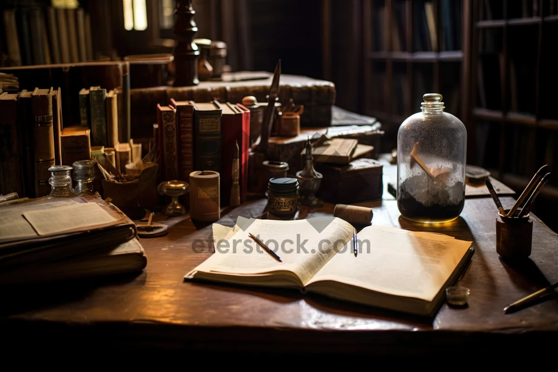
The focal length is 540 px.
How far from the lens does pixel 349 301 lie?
1083mm

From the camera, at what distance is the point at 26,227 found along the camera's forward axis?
117cm

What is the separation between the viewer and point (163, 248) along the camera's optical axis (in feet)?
4.58

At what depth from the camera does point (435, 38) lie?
3432 millimetres

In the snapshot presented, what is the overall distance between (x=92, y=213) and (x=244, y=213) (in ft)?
1.73

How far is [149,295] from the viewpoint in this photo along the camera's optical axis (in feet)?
3.69

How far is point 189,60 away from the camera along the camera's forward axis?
2219mm

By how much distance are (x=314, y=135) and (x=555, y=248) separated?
0.95 metres

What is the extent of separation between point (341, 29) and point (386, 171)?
2.80m

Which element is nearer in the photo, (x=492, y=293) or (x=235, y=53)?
(x=492, y=293)

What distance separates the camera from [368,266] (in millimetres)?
1194

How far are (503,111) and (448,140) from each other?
154cm

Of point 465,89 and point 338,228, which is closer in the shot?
point 338,228

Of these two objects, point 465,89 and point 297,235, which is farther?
point 465,89

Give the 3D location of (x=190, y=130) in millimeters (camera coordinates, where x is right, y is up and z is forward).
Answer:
(-278, 175, 1720)

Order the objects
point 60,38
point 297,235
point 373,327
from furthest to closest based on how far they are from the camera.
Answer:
point 60,38
point 297,235
point 373,327

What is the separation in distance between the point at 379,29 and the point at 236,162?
2958mm

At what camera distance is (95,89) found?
5.95ft

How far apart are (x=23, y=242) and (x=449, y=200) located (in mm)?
1089

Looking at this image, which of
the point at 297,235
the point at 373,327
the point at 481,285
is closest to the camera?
the point at 373,327

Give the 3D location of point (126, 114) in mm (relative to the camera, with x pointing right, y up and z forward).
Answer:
(-556, 261, 1990)

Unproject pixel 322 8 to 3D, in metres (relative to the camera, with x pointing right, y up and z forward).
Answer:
(0.35, 1.44, 4.40)

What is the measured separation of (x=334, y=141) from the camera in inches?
77.7
